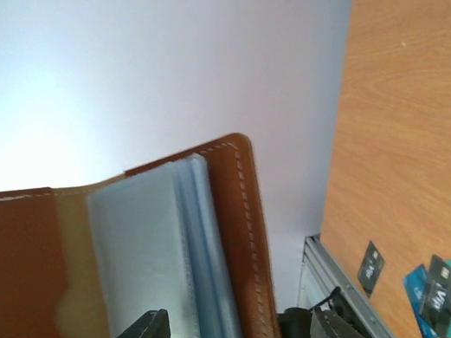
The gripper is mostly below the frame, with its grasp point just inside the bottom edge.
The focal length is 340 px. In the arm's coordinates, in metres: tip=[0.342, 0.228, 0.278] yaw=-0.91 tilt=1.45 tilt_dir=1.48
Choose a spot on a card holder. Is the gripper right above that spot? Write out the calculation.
Card holder: pixel (64, 251)
Spot straight below the gripper: right of the picture
Offset right in the picture ≈ -0.048 m
Offset up in the picture ≈ 0.027 m
Picture right, in the arm's axes = (cos(yaw), sin(yaw)) = (cos(-0.91), sin(-0.91)) = (0.614, -0.790)
Picture up, in the arm's axes = (-sin(yaw), cos(yaw)) = (0.790, 0.614)
Move = offset right · picture right + offset up · picture up = -0.048 · (0.614, -0.790) + 0.027 · (0.790, 0.614) = (-0.008, 0.054) m
New position = tip + move = (0.342, 0.228) + (-0.008, 0.054) = (0.334, 0.282) m
Distance to move = √((-0.008)² + 0.054²) = 0.055 m
Lined up (within 0.02 m)? 0.055 ≥ 0.02, so no
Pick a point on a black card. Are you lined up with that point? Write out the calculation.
Black card: pixel (443, 282)
Spot straight below the gripper: right of the picture
Offset right in the picture ≈ -0.256 m
Offset up in the picture ≈ 0.036 m
Picture right, in the arm's axes = (cos(yaw), sin(yaw)) = (cos(-0.91), sin(-0.91)) = (0.614, -0.790)
Picture up, in the arm's axes = (-sin(yaw), cos(yaw)) = (0.790, 0.614)
Move = offset right · picture right + offset up · picture up = -0.256 · (0.614, -0.790) + 0.036 · (0.790, 0.614) = (-0.129, 0.224) m
New position = tip + move = (0.342, 0.228) + (-0.129, 0.224) = (0.213, 0.452) m
Distance to move = √((-0.129)² + 0.224²) = 0.258 m
Lined up (within 0.02 m)? 0.258 ≥ 0.02, so no
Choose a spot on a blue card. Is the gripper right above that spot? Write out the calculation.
Blue card: pixel (415, 282)
Spot straight below the gripper: right of the picture
Offset right in the picture ≈ -0.310 m
Offset up in the picture ≈ 0.040 m
Picture right, in the arm's axes = (cos(yaw), sin(yaw)) = (cos(-0.91), sin(-0.91)) = (0.614, -0.790)
Picture up, in the arm's axes = (-sin(yaw), cos(yaw)) = (0.790, 0.614)
Move = offset right · picture right + offset up · picture up = -0.310 · (0.614, -0.790) + 0.040 · (0.790, 0.614) = (-0.159, 0.269) m
New position = tip + move = (0.342, 0.228) + (-0.159, 0.269) = (0.183, 0.497) m
Distance to move = √((-0.159)² + 0.269²) = 0.312 m
Lined up (within 0.02 m)? 0.312 ≥ 0.02, so no
